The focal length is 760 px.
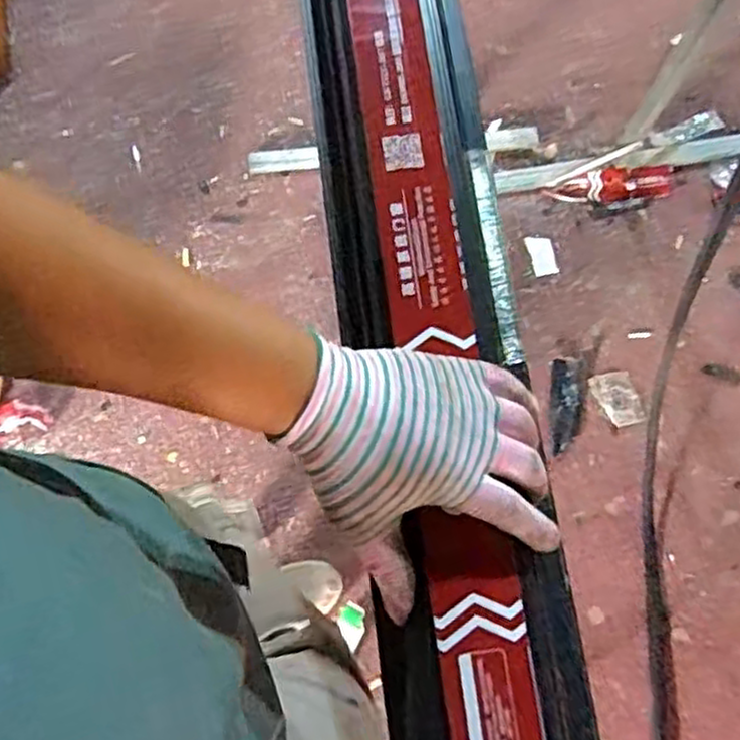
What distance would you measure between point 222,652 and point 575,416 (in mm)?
1164

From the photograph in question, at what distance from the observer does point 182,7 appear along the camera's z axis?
174.5 centimetres

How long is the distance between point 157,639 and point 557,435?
1.221m

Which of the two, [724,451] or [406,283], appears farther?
[724,451]

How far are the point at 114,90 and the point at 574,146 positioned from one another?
1022mm

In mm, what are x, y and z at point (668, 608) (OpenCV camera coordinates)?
(539, 431, 1387)

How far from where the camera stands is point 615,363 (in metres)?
1.487

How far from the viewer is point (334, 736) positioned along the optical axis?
674mm

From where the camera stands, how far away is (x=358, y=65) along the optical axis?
53.0 centimetres

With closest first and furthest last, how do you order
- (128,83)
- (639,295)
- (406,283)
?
1. (406,283)
2. (639,295)
3. (128,83)

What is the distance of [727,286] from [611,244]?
0.240 metres

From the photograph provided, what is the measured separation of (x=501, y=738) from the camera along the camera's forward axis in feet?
1.380

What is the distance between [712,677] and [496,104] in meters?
1.205

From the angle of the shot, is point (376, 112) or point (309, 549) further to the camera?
point (309, 549)

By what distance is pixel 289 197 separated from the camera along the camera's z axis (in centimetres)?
157.3

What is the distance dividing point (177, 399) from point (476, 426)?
16.5cm

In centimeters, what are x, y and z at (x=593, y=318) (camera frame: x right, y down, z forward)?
(44.8, -10.3, 151.5)

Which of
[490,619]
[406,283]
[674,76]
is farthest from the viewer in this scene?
[674,76]

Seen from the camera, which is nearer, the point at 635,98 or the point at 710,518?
the point at 710,518

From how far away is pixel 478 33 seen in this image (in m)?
1.689

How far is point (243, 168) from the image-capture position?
1.600 m

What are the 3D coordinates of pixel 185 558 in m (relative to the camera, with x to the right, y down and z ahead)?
(-0.120, 0.123, 0.503)

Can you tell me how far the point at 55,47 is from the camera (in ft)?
5.694
